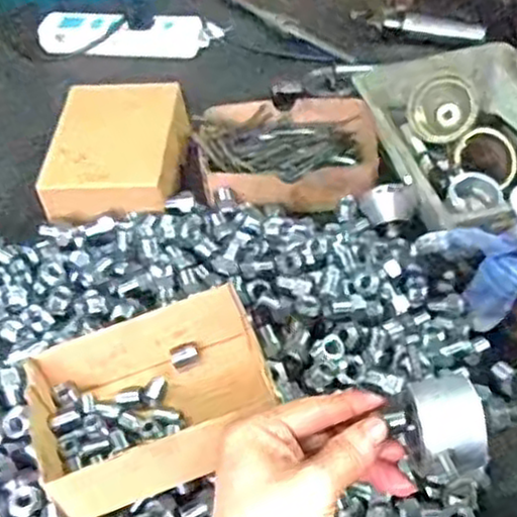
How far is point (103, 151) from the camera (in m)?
0.711
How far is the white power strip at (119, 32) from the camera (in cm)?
93.0
